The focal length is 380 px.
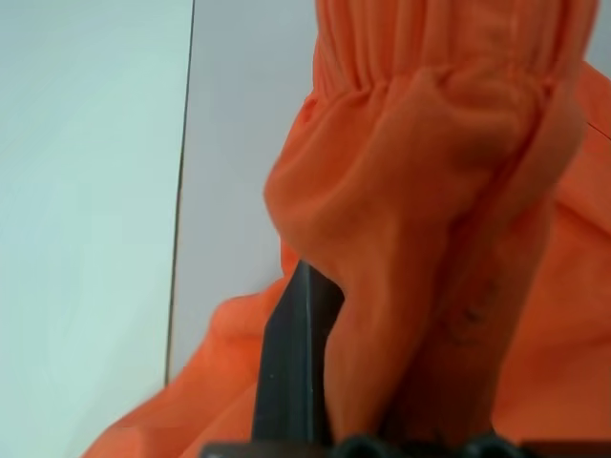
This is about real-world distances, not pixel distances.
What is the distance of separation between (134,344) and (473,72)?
241 millimetres

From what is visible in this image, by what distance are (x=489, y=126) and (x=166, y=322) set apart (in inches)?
8.55

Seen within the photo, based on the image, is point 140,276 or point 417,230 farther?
point 140,276

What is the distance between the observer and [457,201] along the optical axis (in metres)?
0.070

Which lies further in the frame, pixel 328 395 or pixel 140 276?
pixel 140 276

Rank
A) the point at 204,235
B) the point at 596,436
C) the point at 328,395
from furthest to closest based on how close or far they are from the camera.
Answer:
the point at 204,235
the point at 596,436
the point at 328,395

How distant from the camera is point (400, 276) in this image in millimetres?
69

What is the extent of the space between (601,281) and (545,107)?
0.120 m

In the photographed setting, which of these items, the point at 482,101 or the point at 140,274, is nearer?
the point at 482,101

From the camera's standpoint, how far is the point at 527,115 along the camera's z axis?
7.0cm

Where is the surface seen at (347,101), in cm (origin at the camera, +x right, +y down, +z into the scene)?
(0.9, -2.5, 7.4)

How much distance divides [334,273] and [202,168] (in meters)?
0.223

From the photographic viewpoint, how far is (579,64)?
7.4cm

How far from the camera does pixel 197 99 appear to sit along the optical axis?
30.3cm

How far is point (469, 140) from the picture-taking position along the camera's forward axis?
6.8cm

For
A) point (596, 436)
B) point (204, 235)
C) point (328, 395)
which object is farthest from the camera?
point (204, 235)

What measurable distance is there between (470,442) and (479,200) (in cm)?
4.2

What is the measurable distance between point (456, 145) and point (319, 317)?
40 mm

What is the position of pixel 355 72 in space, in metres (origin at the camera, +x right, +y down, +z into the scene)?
(0.010, -0.031, 0.074)

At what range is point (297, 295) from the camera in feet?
0.241

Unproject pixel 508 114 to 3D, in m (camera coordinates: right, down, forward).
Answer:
(0.038, -0.021, 0.069)

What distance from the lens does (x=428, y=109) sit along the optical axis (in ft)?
0.220

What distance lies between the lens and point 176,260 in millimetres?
249
